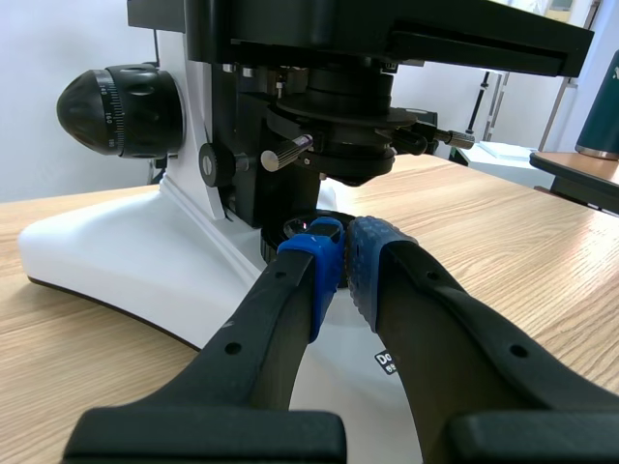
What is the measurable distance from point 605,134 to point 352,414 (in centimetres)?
99.9

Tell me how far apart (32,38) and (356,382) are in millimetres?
1227

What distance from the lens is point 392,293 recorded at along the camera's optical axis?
103mm

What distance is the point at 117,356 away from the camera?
21.7 cm

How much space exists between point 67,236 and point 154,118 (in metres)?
0.10

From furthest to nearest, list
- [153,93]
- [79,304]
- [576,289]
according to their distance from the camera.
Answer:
[576,289] → [79,304] → [153,93]

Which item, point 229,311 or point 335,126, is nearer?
point 335,126

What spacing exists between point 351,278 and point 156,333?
16.0 centimetres

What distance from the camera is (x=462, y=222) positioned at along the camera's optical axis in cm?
45.1

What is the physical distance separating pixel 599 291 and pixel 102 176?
130.6cm

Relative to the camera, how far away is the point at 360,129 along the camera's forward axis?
152mm

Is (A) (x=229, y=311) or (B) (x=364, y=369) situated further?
(A) (x=229, y=311)

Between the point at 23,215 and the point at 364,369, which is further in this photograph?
the point at 23,215

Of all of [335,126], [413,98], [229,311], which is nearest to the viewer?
[335,126]

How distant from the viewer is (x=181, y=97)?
0.22 metres

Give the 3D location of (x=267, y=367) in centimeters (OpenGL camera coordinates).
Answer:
(-0.8, -2.3, -6.9)

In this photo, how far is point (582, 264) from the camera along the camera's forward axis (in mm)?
389

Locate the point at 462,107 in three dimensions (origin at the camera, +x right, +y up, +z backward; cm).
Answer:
(95.1, 83.4, -239.9)

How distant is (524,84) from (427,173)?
2.41 metres

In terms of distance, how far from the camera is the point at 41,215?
0.36 meters

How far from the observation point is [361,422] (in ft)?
0.49

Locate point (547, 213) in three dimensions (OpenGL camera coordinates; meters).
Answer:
(0.322, 0.036, -0.518)

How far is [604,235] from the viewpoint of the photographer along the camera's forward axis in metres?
0.47
